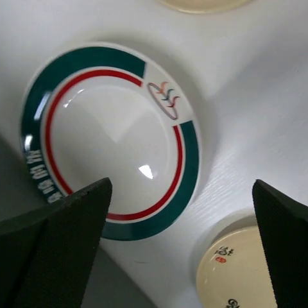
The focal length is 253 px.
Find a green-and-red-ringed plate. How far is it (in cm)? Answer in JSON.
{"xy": [111, 138], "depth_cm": 26.1}
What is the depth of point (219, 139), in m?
0.236
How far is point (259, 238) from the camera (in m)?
0.246
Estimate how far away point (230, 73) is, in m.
0.218
